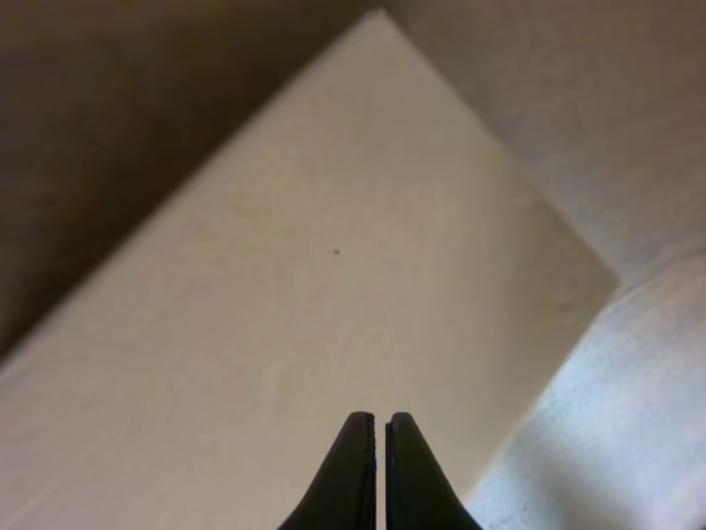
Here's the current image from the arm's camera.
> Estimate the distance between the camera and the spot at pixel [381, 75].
approximately 162 mm
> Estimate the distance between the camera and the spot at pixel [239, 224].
approximately 154 mm
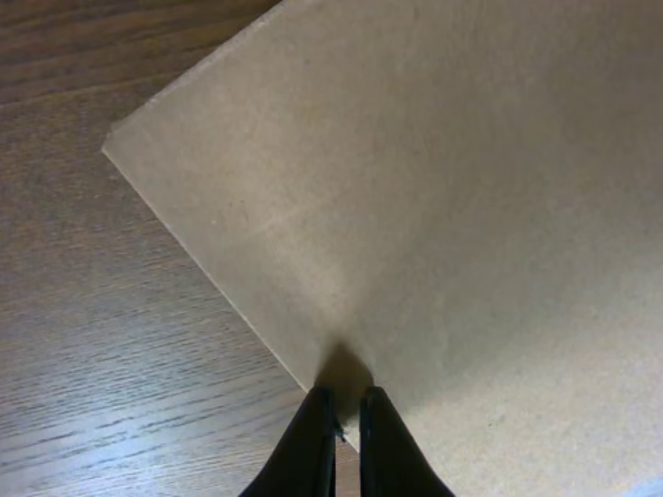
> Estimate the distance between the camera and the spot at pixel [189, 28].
approximately 166 mm
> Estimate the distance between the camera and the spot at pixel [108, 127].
approximately 177 mm
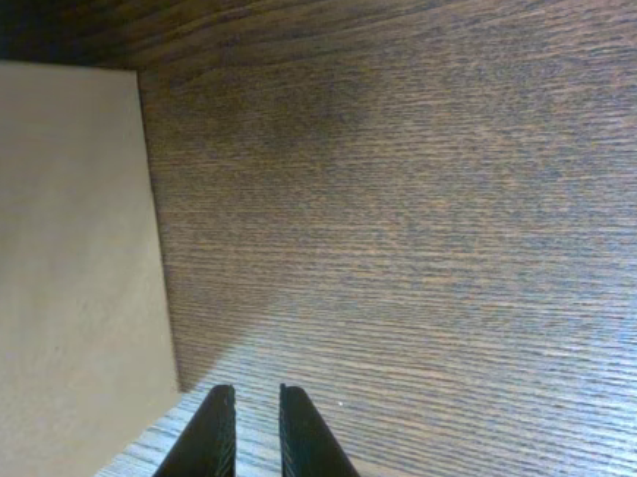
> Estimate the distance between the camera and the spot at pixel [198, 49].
approximately 154 mm
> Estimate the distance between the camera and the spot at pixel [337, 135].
approximately 144 mm
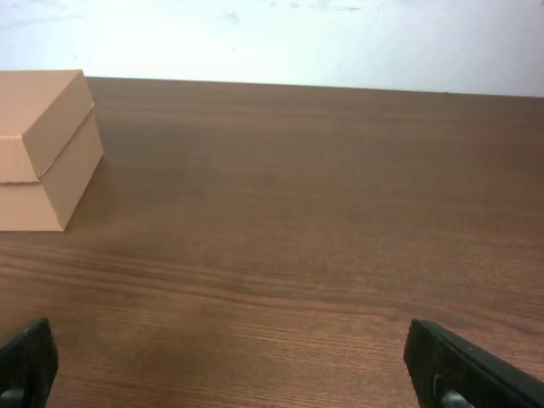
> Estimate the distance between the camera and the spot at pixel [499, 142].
approximately 487 mm
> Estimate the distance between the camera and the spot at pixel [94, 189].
approximately 365 mm
